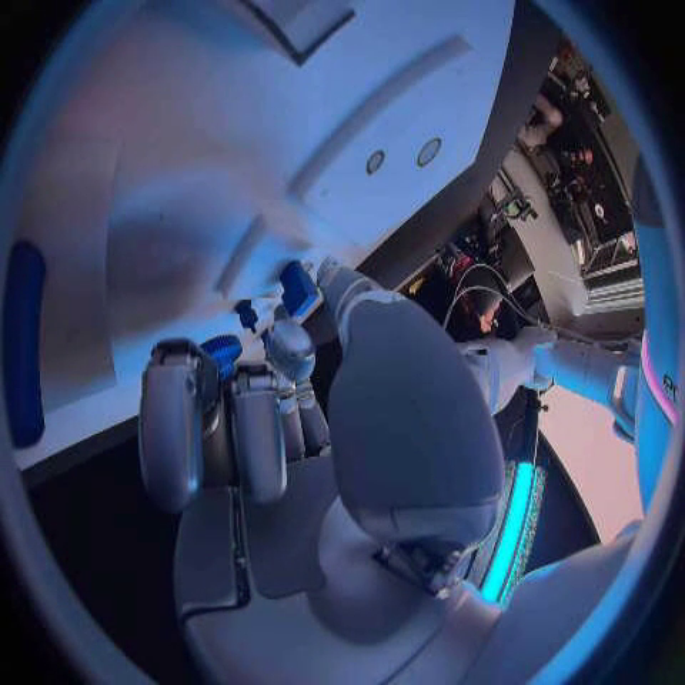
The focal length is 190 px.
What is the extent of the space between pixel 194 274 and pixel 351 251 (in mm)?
139

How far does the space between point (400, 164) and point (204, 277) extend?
0.13 m

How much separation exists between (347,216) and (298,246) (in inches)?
1.46

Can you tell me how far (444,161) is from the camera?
11.9cm

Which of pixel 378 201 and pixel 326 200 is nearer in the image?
pixel 326 200

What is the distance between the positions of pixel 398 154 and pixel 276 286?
0.359 ft

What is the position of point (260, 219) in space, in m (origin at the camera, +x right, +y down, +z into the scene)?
(-0.038, -0.049, 0.084)

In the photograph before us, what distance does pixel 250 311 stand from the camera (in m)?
0.14

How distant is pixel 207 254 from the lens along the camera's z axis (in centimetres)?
7.9

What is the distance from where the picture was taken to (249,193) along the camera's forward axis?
69 millimetres

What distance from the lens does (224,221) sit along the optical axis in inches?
2.82

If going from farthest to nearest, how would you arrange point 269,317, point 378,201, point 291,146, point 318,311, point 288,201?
point 318,311
point 269,317
point 378,201
point 288,201
point 291,146

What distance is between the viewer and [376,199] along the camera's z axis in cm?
12.2

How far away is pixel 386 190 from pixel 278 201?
0.259 ft

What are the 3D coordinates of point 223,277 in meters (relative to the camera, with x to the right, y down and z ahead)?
(-0.067, -0.030, 0.099)

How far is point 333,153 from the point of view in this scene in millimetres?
72

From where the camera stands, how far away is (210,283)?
0.10m

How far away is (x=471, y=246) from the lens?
478 mm

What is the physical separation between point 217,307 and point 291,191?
0.270 feet

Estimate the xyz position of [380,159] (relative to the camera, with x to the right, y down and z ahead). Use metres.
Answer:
(0.024, -0.081, 0.087)

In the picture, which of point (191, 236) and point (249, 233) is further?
point (249, 233)

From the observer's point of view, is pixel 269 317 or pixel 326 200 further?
pixel 269 317

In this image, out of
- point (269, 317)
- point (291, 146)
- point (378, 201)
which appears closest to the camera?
point (291, 146)
